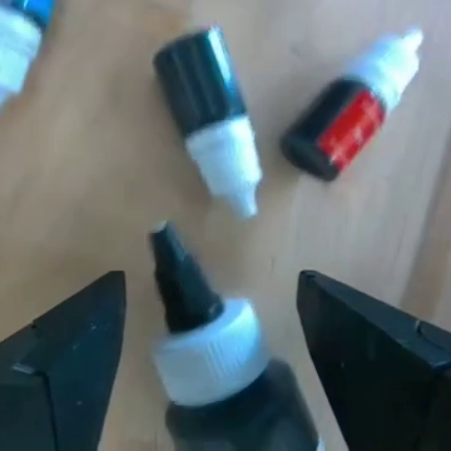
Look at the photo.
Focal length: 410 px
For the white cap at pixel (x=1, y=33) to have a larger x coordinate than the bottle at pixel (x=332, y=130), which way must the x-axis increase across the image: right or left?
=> left
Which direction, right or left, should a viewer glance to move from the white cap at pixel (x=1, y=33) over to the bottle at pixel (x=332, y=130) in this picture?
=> right
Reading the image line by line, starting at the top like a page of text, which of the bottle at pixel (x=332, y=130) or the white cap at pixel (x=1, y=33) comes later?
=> the bottle
